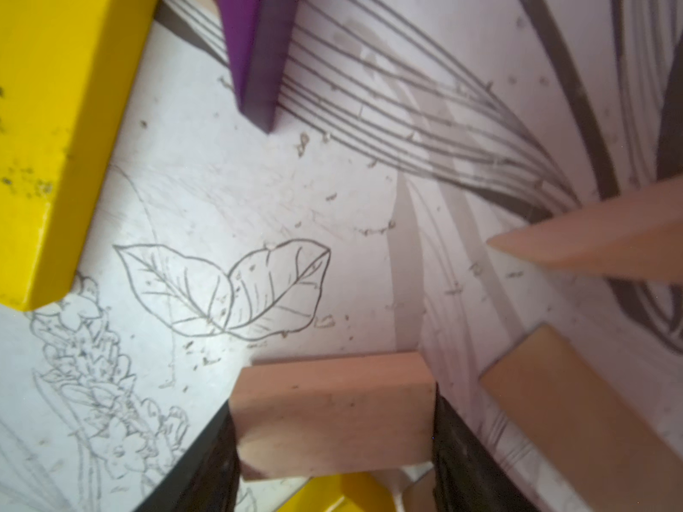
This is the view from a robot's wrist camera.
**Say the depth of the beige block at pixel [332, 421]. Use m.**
roughly 0.086 metres

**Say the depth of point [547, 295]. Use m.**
roughly 0.097 metres

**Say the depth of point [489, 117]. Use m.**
roughly 0.084 metres

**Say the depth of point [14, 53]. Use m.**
roughly 0.063 metres

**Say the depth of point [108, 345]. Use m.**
roughly 0.094 metres

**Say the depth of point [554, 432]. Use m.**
roughly 0.095 metres

